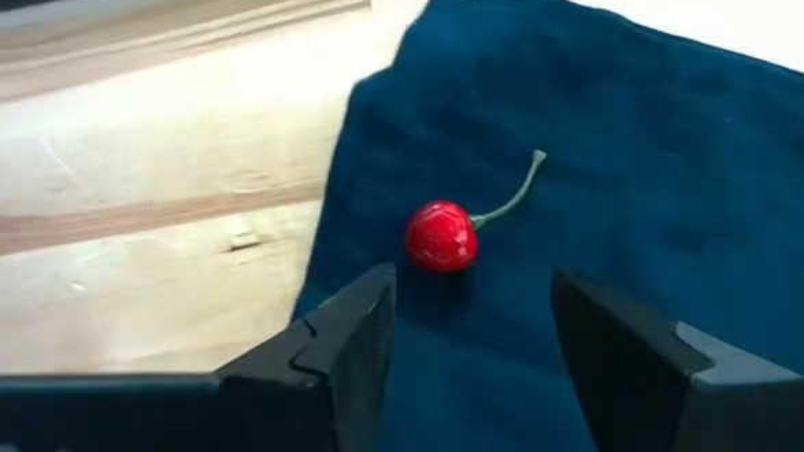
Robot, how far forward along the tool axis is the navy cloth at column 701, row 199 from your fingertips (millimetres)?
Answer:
33 mm
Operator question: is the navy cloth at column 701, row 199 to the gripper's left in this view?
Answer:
no
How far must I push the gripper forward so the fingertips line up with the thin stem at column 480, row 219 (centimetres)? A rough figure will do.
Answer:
3 cm
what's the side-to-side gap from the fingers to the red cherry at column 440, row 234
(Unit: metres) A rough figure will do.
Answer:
0.01 m to the left
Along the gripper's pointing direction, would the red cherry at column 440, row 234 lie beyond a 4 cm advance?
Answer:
no
